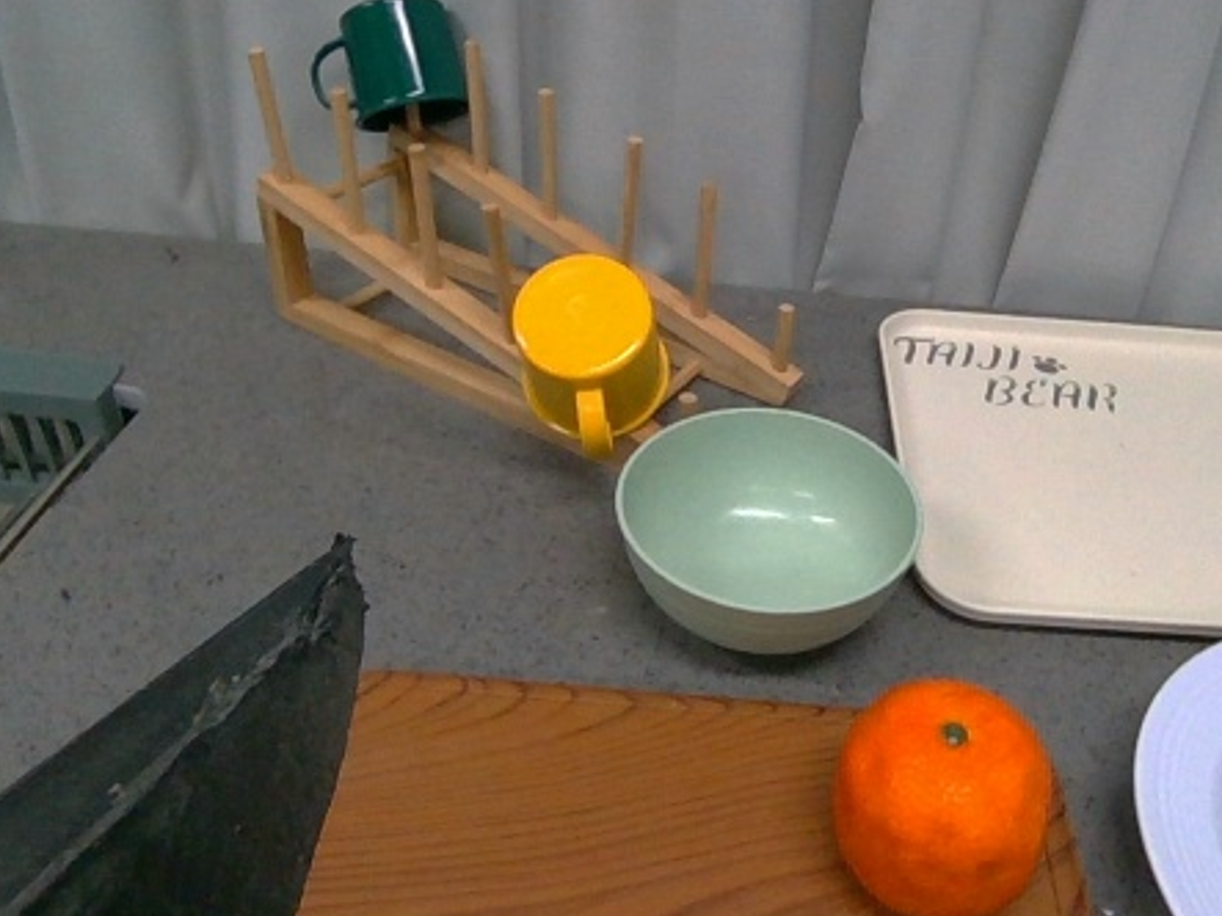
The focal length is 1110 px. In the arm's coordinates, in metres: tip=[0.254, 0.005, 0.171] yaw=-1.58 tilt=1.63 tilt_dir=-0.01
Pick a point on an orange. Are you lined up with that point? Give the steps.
Orange: pixel (942, 798)
Going straight down, the gripper lands: below the image
Offset right in the image ~ 0.068 m
Offset up in the image ~ 0.170 m
Image right, in the arm's axes = (cos(yaw), sin(yaw)) = (cos(-1.58), sin(-1.58)) = (-0.009, -1.000)
Image up, in the arm's axes = (-sin(yaw), cos(yaw)) = (1.000, -0.009)
Move = offset right * image right + offset up * image up = 0.068 * (-0.009, -1.000) + 0.170 * (1.000, -0.009) = (0.169, -0.070) m
Target = tip + move = (0.254, 0.005) + (0.169, -0.070) = (0.423, -0.065) m
Length of the move = sqrt(0.169**2 + (-0.070)**2) = 0.183 m
Lined up (within 0.02 m)? 0.183 >= 0.02, so no
